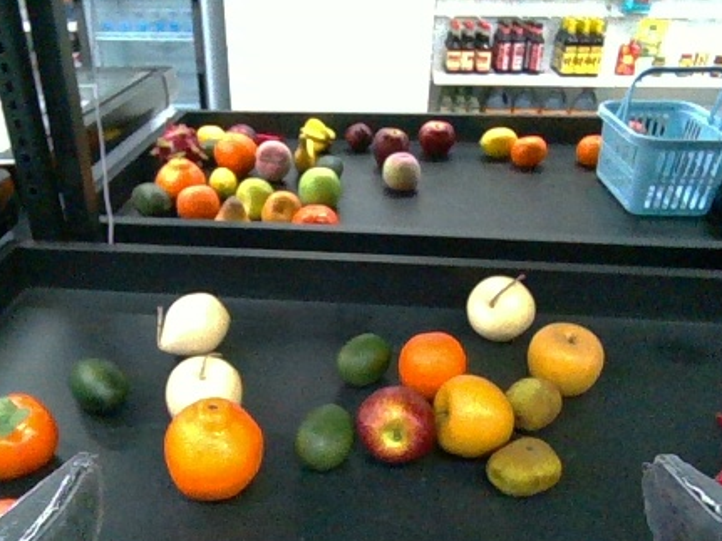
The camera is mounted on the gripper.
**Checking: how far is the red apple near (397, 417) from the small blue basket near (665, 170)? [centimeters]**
approx. 90.2 centimeters

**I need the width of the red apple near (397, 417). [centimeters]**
approx. 8.0 centimeters

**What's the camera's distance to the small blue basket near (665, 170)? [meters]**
approx. 1.239 meters

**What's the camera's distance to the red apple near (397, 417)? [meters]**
approx. 0.662 meters

